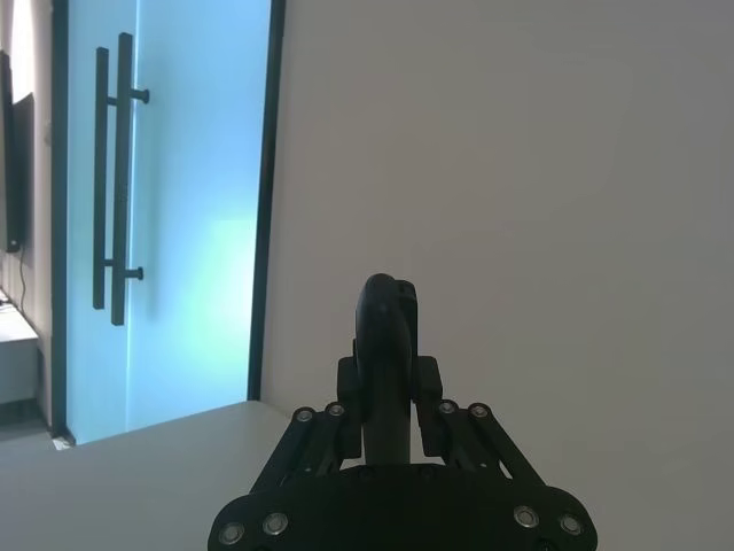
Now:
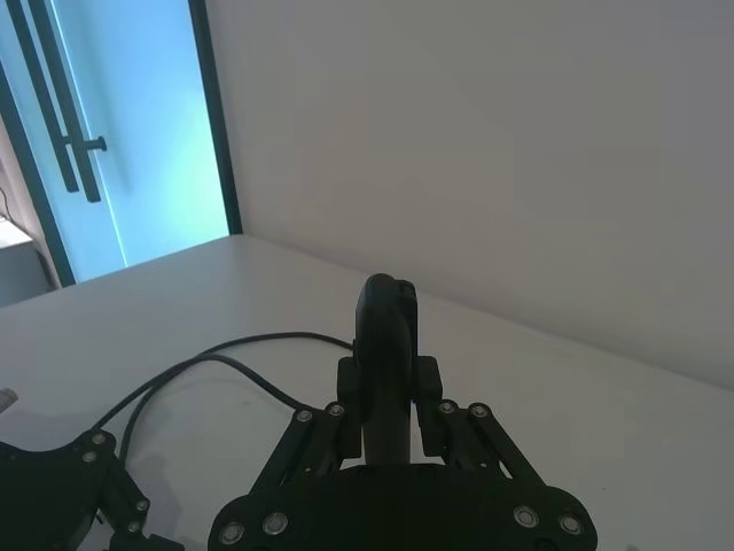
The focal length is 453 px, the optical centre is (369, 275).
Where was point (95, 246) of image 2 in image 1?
[100, 358]
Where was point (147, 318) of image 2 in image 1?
[164, 491]
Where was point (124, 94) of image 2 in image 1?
[175, 240]
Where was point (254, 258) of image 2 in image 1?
[269, 432]
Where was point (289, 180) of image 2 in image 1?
[314, 360]
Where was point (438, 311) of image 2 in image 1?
hidden
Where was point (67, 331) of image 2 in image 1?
[85, 494]
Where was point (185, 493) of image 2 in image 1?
out of view
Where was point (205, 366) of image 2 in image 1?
out of view
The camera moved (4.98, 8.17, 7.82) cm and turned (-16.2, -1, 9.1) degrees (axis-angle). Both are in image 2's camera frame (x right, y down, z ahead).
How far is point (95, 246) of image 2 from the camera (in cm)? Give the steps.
In image 1: (100, 358)
Lens distortion: small
Without the rotation = (100, 358) rotated by (16.2, 1, -9.1) degrees = (123, 269)
Disparity in x = 123 − 95 = 28 px
Pixels from centre = 123 − 369 = -246 px
Depth = (focal length × move right − pixels from centre × move ahead) / disparity = (453 × 4.98 − (-246) × 7.82) / 28 = (2255.94 − (-1923.72)) / 28 = 4179.66 / 28 = 149.3 cm
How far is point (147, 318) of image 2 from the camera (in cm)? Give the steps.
In image 1: (164, 491)
Lens distortion: small
Without the rotation = (164, 491) rotated by (16.2, 1, -9.1) degrees = (215, 374)
Disparity in x = 215 − 147 = 68 px
Pixels from centre = 215 − 369 = -154 px
Depth = (focal length × move right − pixels from centre × move ahead) / disparity = (453 × 4.98 − (-154) × 7.82) / 68 = (2255.94 − (-1204.28)) / 68 = 3460.22 / 68 = 50.9 cm
